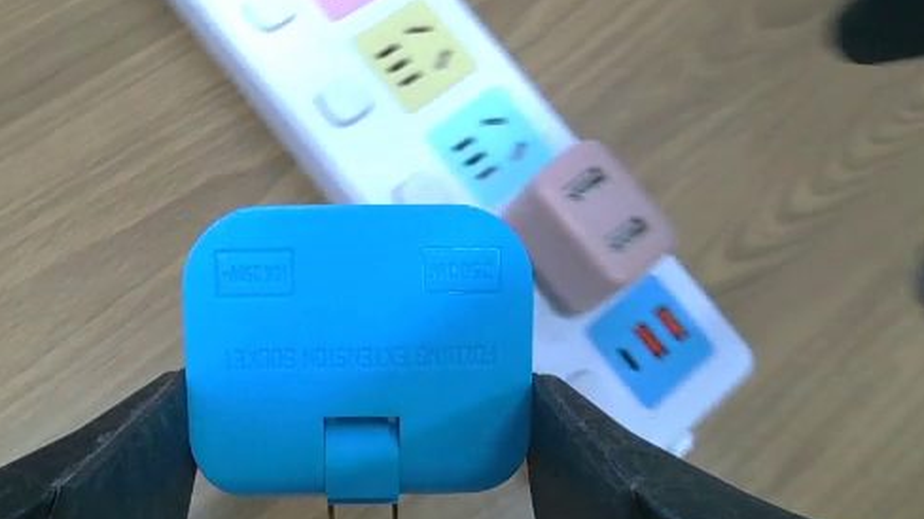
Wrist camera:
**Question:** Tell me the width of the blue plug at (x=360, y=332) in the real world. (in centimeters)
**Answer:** 6.3 centimeters

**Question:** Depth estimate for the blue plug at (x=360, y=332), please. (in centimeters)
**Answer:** 13.5 centimeters

